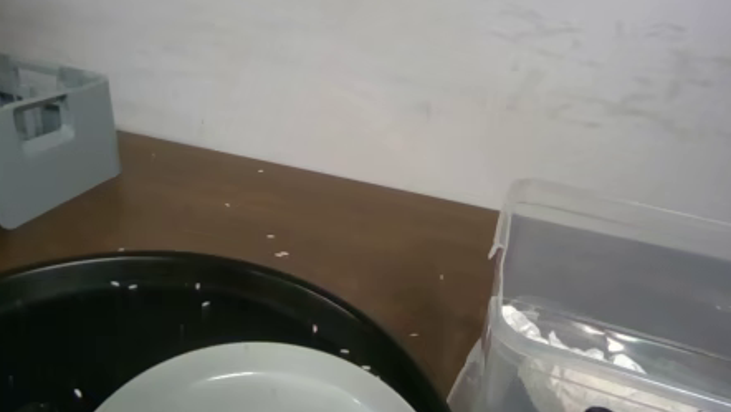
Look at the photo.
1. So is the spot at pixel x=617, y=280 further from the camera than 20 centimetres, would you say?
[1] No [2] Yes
2
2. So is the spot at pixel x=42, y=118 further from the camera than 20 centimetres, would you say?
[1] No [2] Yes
2
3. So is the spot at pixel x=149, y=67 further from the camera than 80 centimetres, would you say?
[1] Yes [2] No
2
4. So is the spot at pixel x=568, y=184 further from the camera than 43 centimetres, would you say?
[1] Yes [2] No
1
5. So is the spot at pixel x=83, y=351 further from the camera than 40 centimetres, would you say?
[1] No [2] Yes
1
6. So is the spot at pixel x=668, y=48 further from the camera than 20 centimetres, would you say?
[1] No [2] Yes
2
